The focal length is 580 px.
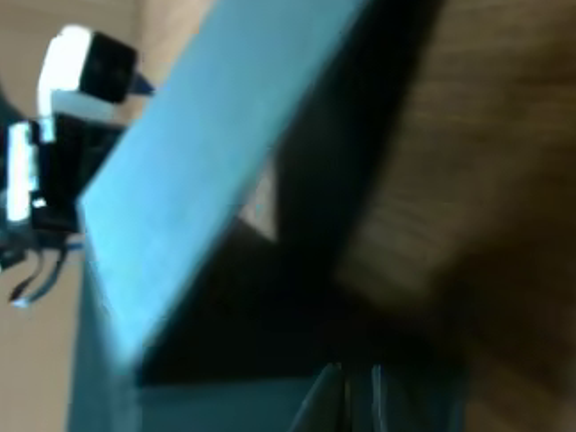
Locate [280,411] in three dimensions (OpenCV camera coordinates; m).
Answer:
(-0.001, 0.041, 0.124)

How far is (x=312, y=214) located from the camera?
23.6 cm

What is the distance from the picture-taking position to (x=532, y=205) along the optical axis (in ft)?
0.41

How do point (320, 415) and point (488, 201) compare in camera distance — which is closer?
point (320, 415)

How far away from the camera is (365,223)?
0.19m

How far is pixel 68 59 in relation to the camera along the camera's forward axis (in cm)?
37.4

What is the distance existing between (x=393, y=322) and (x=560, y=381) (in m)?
0.06

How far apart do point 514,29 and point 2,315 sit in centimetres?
79.0

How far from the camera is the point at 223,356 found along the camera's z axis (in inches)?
5.13

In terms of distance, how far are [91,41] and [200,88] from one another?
0.21m

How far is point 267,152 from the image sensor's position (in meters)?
0.11

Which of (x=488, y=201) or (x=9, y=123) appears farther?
(x=9, y=123)

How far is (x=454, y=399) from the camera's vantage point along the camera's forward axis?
140 mm

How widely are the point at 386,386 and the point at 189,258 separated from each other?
0.157 ft

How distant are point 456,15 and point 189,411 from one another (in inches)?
4.71

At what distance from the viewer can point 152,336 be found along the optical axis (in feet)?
0.37

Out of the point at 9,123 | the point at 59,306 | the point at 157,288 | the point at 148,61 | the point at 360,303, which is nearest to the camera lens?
the point at 157,288

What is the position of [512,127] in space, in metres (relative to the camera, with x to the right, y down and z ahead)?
(0.054, -0.021, 0.131)

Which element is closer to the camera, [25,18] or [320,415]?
[320,415]

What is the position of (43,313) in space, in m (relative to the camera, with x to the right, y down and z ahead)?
(-0.312, 0.125, 0.802)

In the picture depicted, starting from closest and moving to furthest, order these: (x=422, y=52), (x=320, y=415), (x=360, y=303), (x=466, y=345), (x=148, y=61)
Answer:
(x=320, y=415), (x=466, y=345), (x=422, y=52), (x=360, y=303), (x=148, y=61)

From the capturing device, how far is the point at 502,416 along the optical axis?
130mm

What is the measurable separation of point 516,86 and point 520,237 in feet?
0.12
